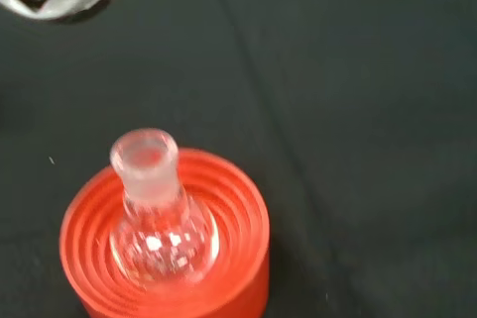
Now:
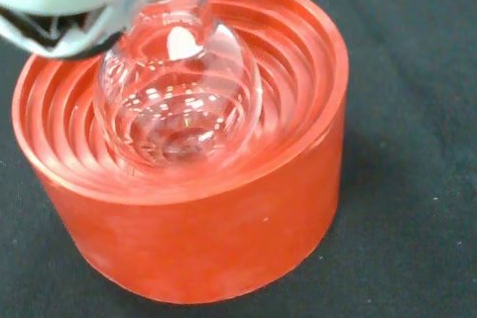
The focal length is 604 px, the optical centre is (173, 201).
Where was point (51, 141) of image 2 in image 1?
[84, 267]
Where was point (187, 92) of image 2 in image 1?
[172, 243]
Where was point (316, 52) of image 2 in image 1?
[250, 213]
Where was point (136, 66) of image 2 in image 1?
[140, 229]
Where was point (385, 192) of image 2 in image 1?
[297, 290]
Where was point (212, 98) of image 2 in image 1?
[187, 245]
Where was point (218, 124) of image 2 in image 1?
[191, 259]
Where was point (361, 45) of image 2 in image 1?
[286, 172]
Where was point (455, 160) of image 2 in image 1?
[341, 267]
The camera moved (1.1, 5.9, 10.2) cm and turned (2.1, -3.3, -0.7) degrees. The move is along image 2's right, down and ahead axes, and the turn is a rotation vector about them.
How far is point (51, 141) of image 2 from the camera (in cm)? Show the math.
Same point in image 1: (84, 267)
Lens distortion: small
Corrected for the turn = (84, 267) rotated by (-2.1, 3.3, 0.7) degrees = (118, 288)
Disparity in y = 288 − 141 = 147 px
Pixels from centre = 288 − 201 = 87 px
Depth = (focal length × move down − pixels from centre × move ahead) ÷ disparity = (604 × 5.9 − 87 × 10.2) ÷ 147 = (3563.6 − 887.4) ÷ 147 = 2676.2 ÷ 147 = 18.2 cm
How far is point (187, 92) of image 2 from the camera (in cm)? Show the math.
Same point in image 1: (172, 243)
Lens distortion: small
Corrected for the turn = (172, 243) rotated by (-2.1, 3.3, 0.7) degrees = (206, 266)
Disparity in y = 266 − 92 = 174 px
Pixels from centre = 266 − 201 = 65 px
Depth = (focal length × move down − pixels from centre × move ahead) ÷ disparity = (604 × 5.9 − 65 × 10.2) ÷ 174 = (3563.6 − 663) ÷ 174 = 2900.6 ÷ 174 = 16.7 cm
